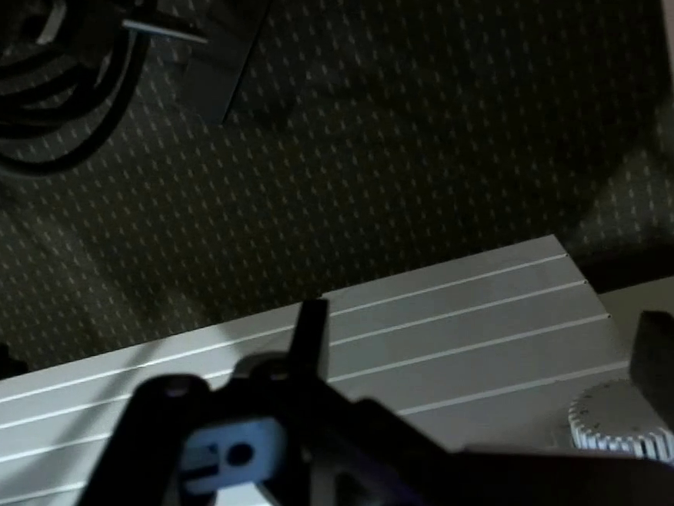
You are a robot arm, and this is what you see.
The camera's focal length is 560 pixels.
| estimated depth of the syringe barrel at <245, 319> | Not in view. |
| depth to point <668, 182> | 31.2 inches. |
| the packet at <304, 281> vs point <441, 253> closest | No packet visible. |
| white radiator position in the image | <447, 341> |
